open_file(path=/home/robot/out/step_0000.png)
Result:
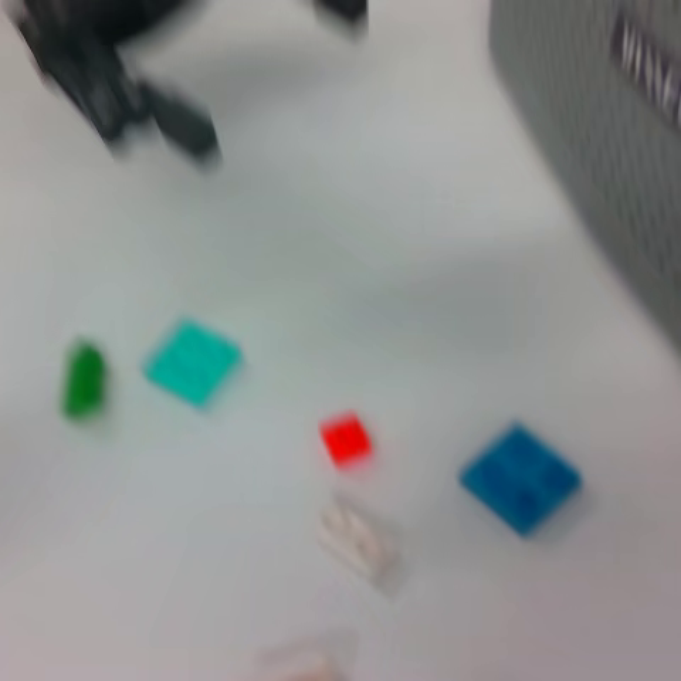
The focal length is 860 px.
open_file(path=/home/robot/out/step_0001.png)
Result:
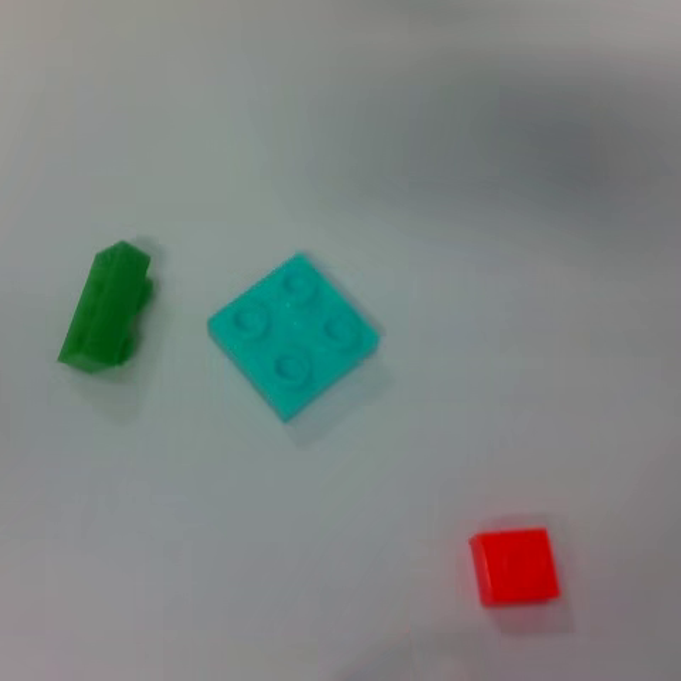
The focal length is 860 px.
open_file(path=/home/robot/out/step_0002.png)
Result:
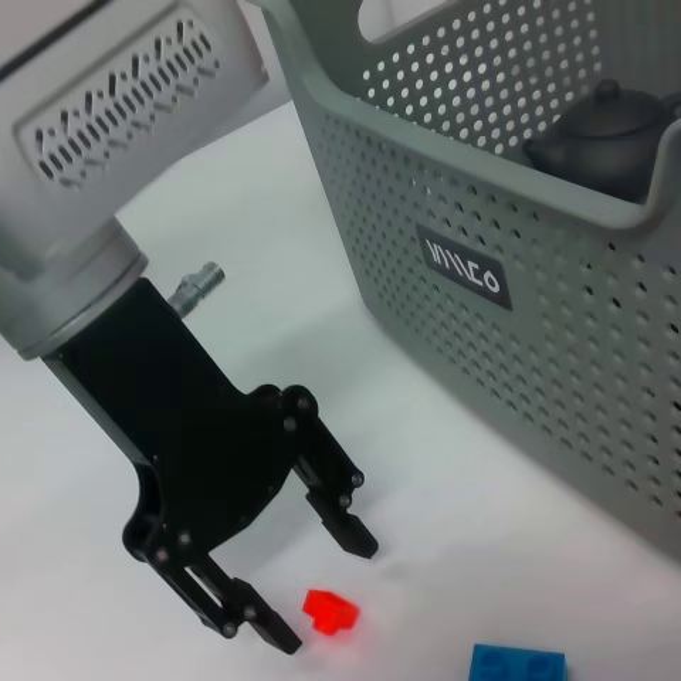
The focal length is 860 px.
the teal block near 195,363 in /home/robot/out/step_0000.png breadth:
0.032 m.
